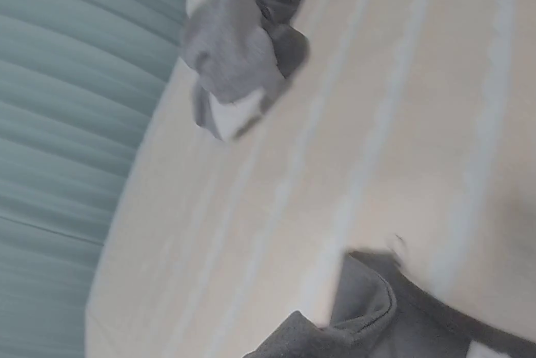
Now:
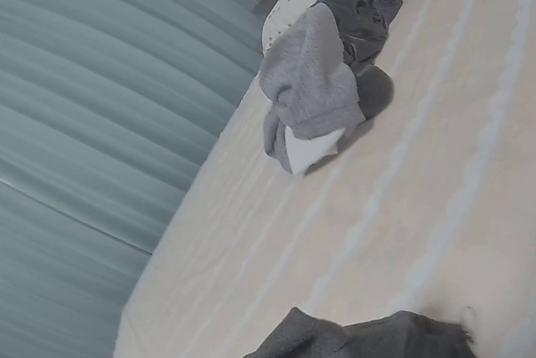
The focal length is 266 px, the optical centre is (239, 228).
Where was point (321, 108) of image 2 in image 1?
[239, 71]
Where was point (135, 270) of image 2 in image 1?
[90, 265]
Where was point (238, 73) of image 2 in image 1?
[166, 48]
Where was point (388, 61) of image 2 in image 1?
[302, 21]
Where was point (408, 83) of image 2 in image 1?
[321, 40]
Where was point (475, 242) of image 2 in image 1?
[391, 176]
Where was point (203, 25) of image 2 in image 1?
[125, 4]
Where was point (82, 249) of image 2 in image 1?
[32, 254]
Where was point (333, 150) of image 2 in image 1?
[257, 111]
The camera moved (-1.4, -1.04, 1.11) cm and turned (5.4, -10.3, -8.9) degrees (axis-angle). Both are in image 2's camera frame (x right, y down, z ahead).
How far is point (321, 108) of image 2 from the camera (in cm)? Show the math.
In image 1: (239, 71)
Lens distortion: too large to triangulate
Depth ~ 25.7 cm
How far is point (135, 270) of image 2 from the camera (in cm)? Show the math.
In image 1: (90, 265)
Lens distortion: too large to triangulate
Depth ~ 166.6 cm
